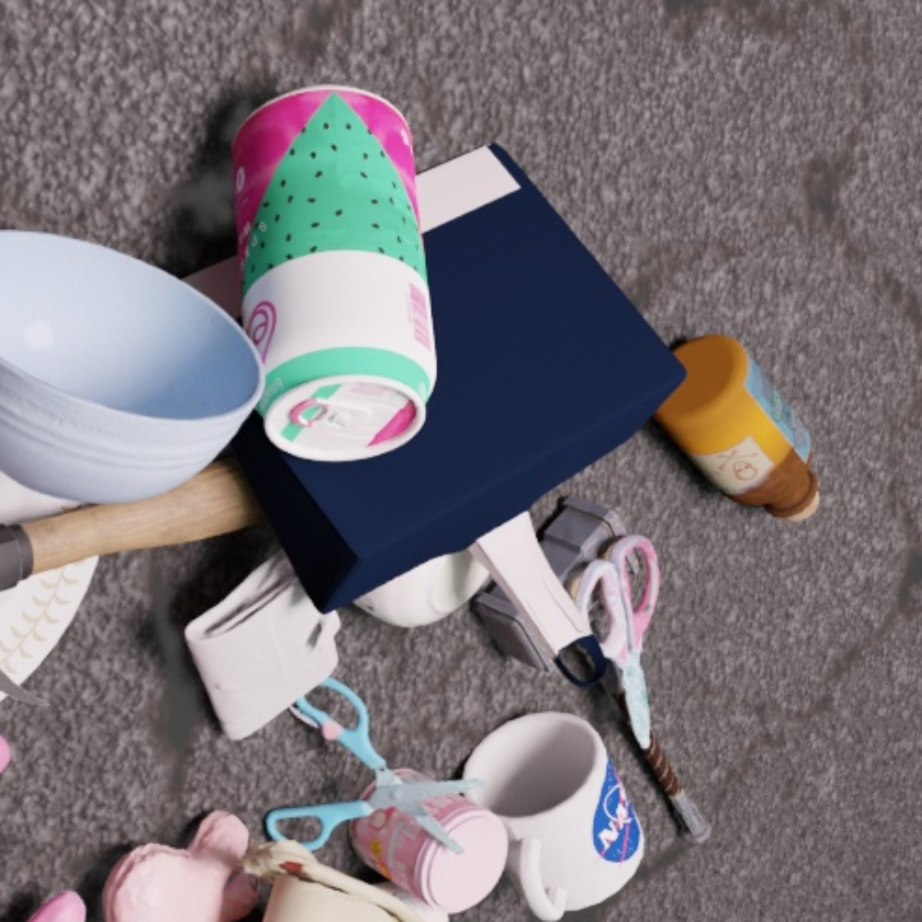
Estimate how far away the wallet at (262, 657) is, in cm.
92.2
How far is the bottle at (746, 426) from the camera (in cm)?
110.2
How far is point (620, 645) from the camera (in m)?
1.069
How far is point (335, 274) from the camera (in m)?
0.770
